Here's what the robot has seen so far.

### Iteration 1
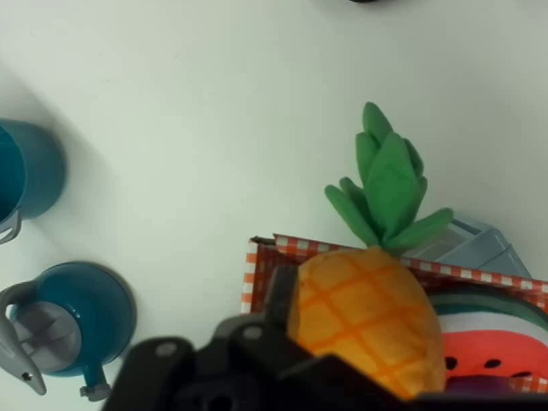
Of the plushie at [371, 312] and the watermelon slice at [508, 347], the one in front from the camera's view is the plushie.
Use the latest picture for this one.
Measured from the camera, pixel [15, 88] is 58 cm away.

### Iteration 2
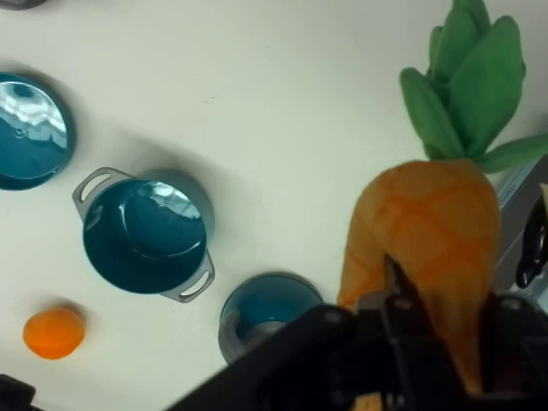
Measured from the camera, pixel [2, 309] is 59 cm away.
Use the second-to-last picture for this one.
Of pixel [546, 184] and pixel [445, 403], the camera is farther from pixel [546, 184].

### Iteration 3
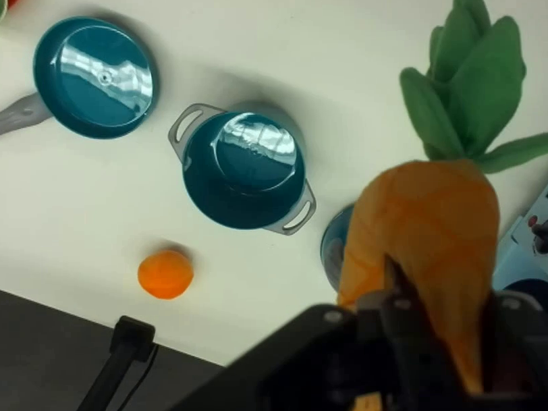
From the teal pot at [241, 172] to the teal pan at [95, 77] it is 17 cm.
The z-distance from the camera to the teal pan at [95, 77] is 51 cm.
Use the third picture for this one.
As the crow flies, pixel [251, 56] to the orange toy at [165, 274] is 25 cm.
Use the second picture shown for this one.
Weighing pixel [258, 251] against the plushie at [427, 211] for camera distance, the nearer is the plushie at [427, 211].
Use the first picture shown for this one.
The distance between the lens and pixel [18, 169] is 58 cm.
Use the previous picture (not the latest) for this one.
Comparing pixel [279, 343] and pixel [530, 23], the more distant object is pixel [530, 23].
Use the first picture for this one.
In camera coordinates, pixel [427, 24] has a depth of 52 cm.
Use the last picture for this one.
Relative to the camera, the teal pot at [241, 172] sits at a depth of 54 cm.
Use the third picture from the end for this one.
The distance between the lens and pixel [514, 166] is 52 cm.
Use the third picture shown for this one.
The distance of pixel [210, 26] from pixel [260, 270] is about 27 cm.
